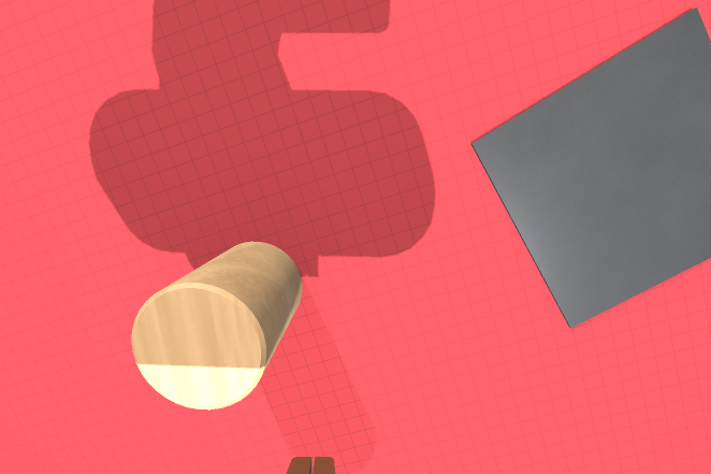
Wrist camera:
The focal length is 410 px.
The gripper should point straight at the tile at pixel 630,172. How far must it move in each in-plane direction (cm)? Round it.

right by 12 and up by 7

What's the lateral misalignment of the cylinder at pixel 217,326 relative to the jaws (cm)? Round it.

left by 3

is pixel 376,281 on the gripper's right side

Yes.

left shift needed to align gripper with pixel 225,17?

Yes.

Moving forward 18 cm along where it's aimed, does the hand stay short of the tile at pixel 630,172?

No.

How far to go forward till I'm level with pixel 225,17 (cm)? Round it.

9

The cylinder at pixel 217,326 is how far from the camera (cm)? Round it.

12

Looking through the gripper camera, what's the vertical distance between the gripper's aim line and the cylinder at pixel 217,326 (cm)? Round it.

up by 3

